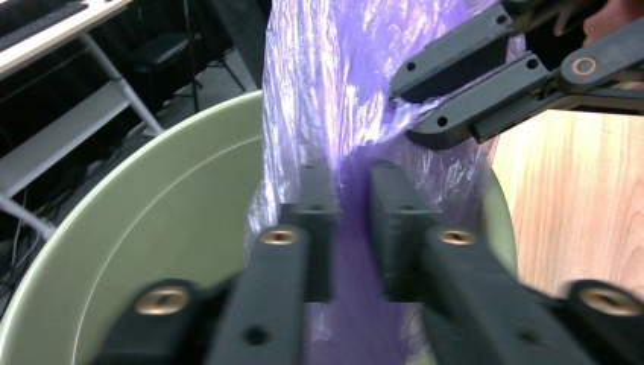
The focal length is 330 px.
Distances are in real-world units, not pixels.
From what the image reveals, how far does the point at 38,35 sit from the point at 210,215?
5.001 ft

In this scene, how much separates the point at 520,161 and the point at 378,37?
0.325 m

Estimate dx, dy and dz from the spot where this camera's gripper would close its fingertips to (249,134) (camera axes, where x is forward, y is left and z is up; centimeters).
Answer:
(12.1, 6.1, 4.2)

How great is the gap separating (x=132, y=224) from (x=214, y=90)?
2.082 meters

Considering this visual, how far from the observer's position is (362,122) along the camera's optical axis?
4.07 inches

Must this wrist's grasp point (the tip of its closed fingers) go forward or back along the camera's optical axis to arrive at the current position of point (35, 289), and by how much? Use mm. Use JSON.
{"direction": "forward", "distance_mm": 39}

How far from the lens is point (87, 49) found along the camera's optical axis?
1.676 metres

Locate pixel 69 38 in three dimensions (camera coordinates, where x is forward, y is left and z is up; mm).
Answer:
(1238, 958, 545)

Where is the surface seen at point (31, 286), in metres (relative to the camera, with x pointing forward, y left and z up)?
(0.152, 0.135, -0.048)

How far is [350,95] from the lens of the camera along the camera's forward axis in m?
0.109

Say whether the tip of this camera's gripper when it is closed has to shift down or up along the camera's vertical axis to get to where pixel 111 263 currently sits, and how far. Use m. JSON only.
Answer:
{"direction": "down", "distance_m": 0.040}

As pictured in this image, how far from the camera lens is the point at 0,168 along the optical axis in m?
1.425

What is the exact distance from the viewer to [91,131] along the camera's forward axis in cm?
168.7

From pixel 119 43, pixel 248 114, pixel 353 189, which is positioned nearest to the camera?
pixel 353 189

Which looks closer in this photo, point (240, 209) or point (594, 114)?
point (240, 209)

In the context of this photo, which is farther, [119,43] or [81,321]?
[119,43]

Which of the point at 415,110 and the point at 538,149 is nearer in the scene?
the point at 415,110

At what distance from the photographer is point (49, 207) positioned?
171.6cm

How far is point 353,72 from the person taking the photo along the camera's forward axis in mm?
114

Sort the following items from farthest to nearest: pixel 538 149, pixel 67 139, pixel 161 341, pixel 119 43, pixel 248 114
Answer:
pixel 119 43 > pixel 67 139 > pixel 538 149 > pixel 248 114 > pixel 161 341

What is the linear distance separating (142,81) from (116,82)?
0.728 feet

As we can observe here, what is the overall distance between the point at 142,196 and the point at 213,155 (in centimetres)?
5.3

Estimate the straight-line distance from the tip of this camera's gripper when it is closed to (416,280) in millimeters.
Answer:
41

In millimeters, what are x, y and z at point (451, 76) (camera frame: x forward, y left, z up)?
(111, -44, 36)

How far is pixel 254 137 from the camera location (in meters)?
0.236

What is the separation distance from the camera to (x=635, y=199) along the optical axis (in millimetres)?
308

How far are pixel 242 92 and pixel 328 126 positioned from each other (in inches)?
80.59
